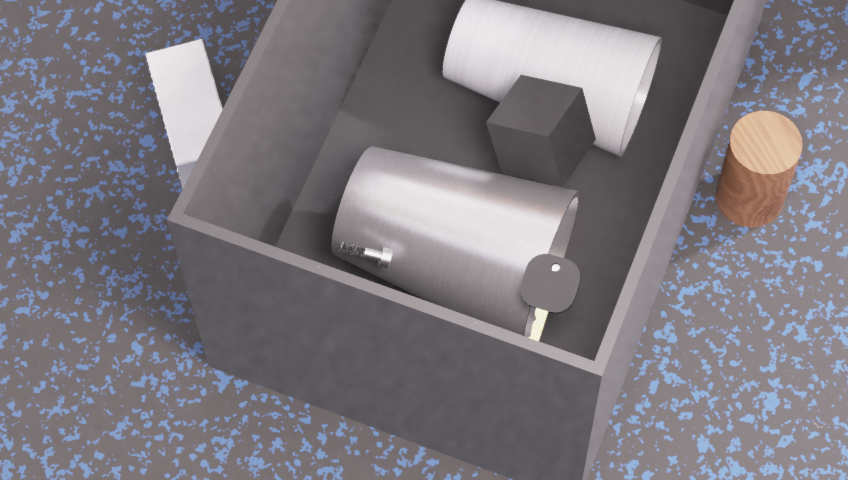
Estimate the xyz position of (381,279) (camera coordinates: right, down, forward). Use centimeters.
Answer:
(-2.2, 2.1, 103.7)

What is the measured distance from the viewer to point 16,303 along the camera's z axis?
3.401ft

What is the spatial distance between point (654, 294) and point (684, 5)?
186 millimetres

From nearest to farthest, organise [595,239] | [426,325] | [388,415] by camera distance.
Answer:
[426,325]
[388,415]
[595,239]

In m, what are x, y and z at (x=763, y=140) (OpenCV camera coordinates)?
(0.171, -0.050, 1.005)

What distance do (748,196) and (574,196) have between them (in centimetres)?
10.1

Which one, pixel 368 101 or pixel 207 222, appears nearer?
pixel 207 222

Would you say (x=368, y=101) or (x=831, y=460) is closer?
(x=831, y=460)

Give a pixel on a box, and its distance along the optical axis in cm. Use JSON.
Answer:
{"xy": [185, 100], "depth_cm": 104.9}

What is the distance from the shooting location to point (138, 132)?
1080mm

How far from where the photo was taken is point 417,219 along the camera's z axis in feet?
3.185

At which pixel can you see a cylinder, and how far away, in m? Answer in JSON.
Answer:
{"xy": [758, 168], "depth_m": 0.998}

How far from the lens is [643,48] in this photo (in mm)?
1022

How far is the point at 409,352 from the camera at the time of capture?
35.22 inches

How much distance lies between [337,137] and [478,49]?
0.095 m

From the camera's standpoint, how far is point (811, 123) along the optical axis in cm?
107.8

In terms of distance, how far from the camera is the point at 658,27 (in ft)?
3.614

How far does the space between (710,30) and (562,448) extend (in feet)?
0.951

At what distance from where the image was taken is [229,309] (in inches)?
36.81
